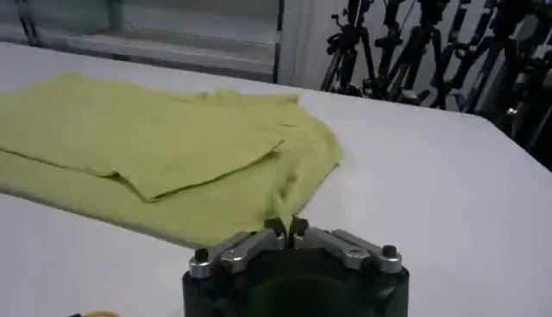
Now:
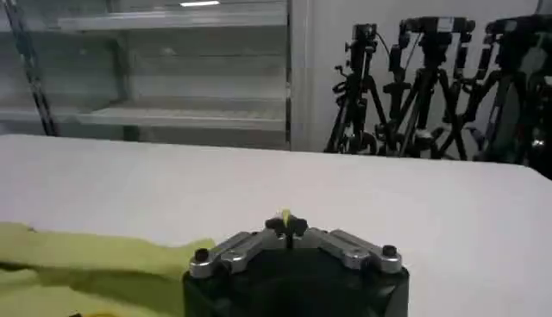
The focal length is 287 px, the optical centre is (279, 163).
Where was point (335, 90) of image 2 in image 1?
[330, 41]
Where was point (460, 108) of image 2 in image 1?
[448, 74]
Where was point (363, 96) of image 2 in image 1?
[355, 46]
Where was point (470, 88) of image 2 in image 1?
[463, 54]
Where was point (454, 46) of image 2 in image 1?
[454, 6]
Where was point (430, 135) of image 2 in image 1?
[416, 96]
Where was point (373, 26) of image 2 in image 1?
out of view
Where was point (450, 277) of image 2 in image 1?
[378, 179]
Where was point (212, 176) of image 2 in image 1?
[191, 93]
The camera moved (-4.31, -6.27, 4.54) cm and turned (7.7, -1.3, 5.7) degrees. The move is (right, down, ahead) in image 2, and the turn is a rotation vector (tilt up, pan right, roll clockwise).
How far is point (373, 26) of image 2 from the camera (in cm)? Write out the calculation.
In image 1: out of view, so can't triangulate
Depth ≈ 93.4 cm
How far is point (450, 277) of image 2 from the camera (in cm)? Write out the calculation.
In image 1: (378, 179)
Lens distortion: small
With the camera's turn undone = (378, 179) rotated by (-7.7, 1.3, -5.7) degrees = (390, 208)
Parallax in y = 208 − 277 = -69 px
Pixels from centre = 208 − 163 = 45 px
Depth = (focal length × move down − pixels from centre × move ahead) ÷ parallax = (287 × (-6.27) − 45 × 4.54) ÷ (-69) = (-1799.49 − 204.3) ÷ (-69) = -2003.79 ÷ (-69) = 29.0 cm
